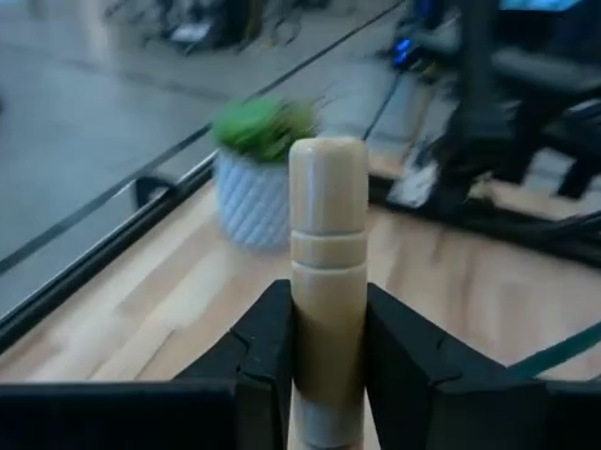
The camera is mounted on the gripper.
viewer distance to the spot at pixel (527, 243): 57.6 centimeters
depth to the spot at pixel (386, 105): 319.2 centimeters
nearer to lens (the spot at pixel (411, 171) / the spot at pixel (336, 219)): the spot at pixel (336, 219)
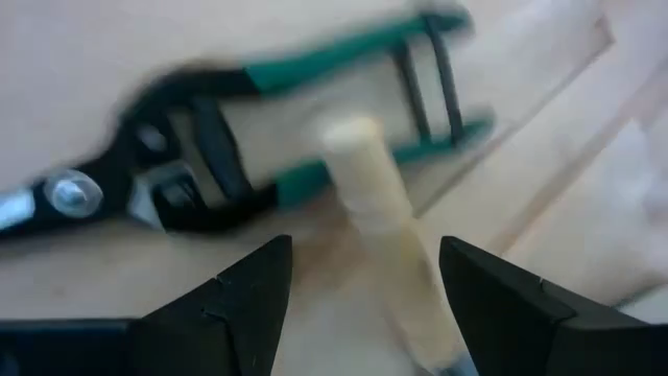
viewer distance to the spot at pixel (164, 179): 8.7 centimeters
depth to the spot at pixel (606, 36): 17.7 centimeters
nearer to lens (the spot at pixel (614, 137) / the spot at pixel (45, 298)): the spot at pixel (45, 298)
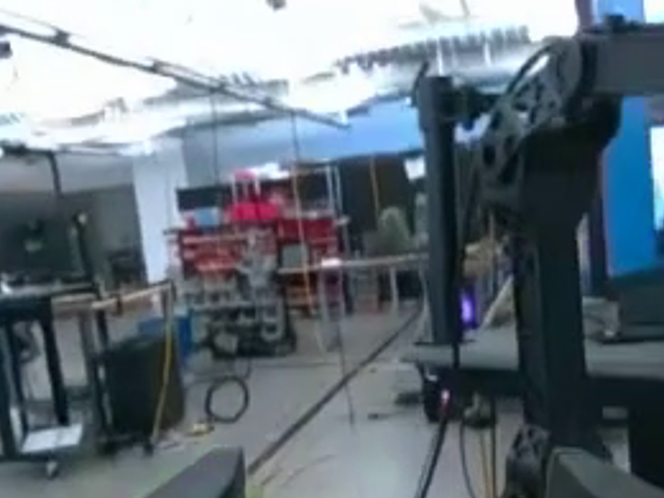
viewer distance to the spot at pixel (279, 246): 606.6 centimeters
depth to the spot at pixel (581, 358): 62.6 centimeters
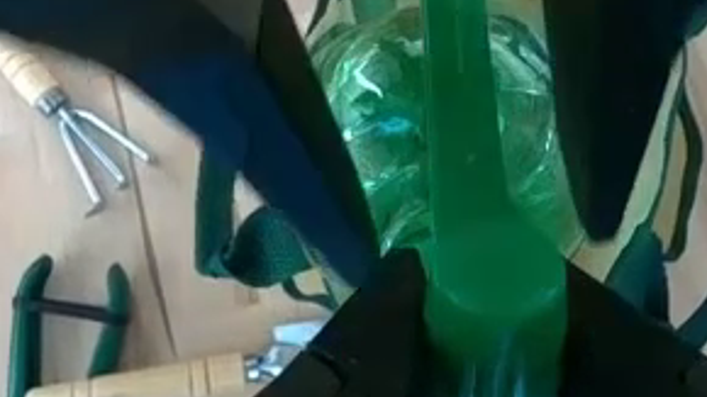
viewer distance to the spot at pixel (147, 378): 35.9 centimeters
depth to the spot at pixel (515, 293): 7.8 centimeters
